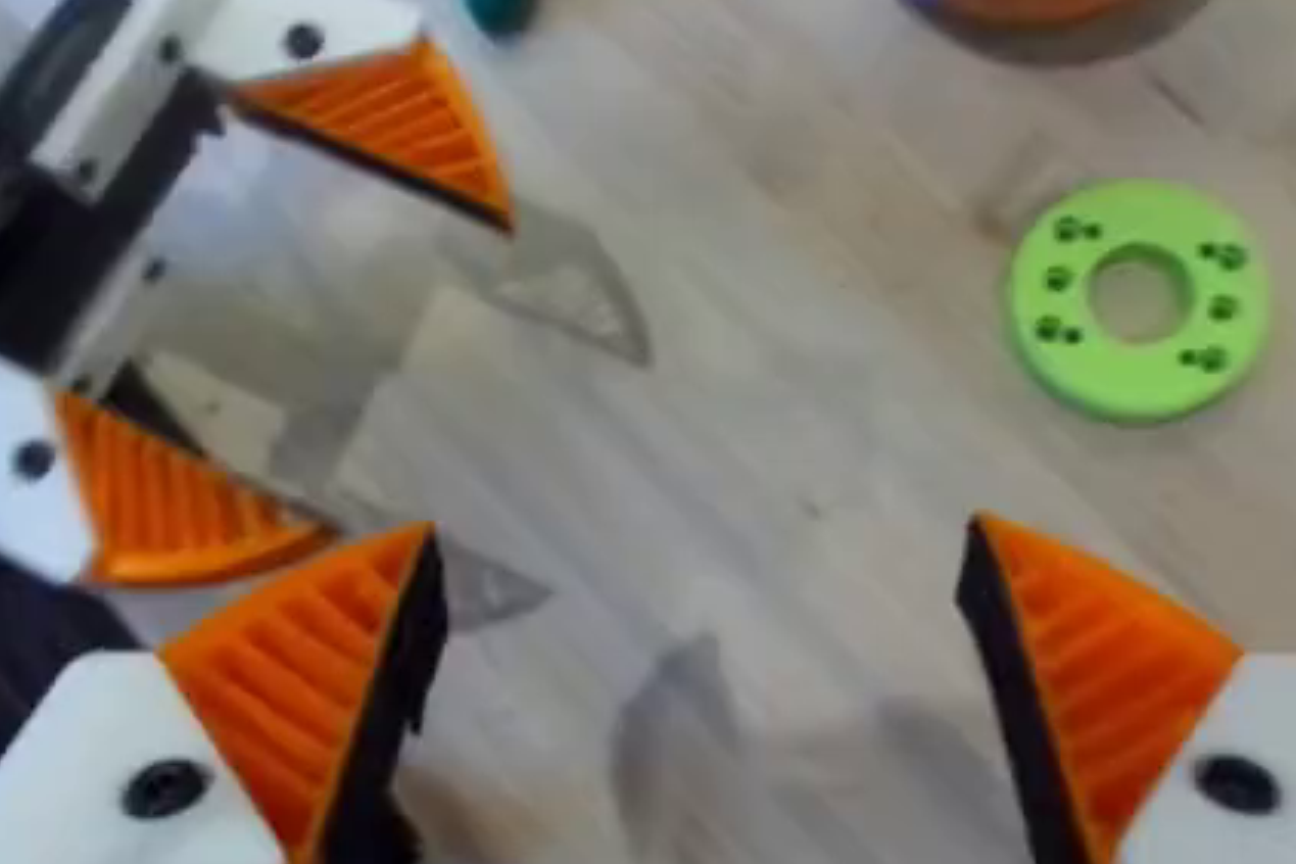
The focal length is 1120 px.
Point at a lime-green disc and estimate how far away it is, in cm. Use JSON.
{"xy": [1135, 381], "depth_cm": 39.5}
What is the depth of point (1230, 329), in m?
0.390
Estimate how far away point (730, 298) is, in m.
0.440
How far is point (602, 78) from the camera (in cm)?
45.9
